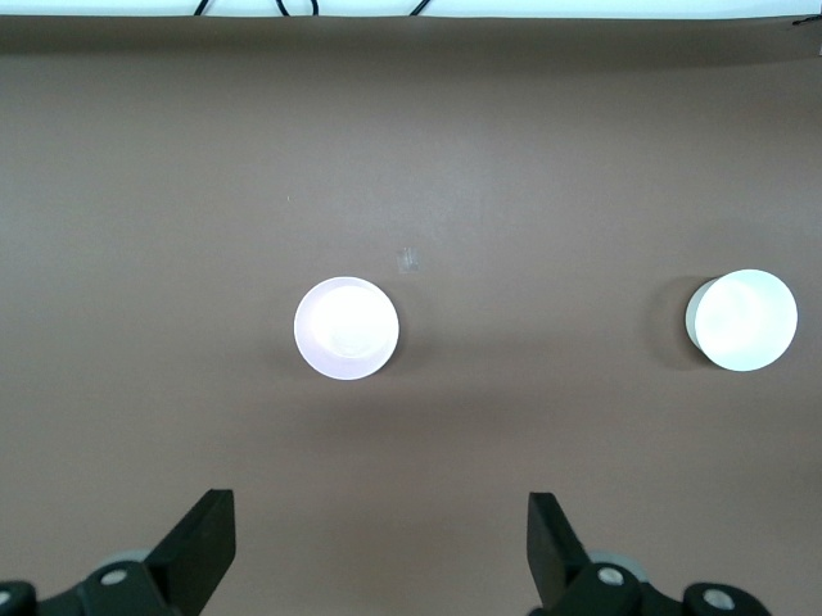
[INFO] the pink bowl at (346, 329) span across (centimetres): 12.4
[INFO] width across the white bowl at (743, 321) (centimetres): 12.2
